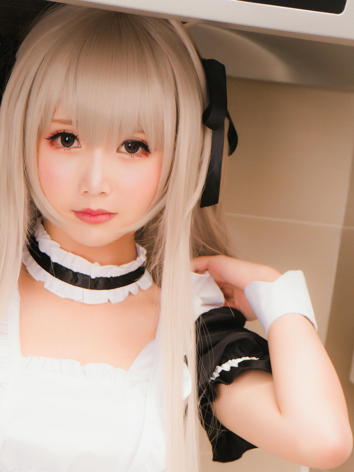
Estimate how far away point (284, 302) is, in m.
1.627
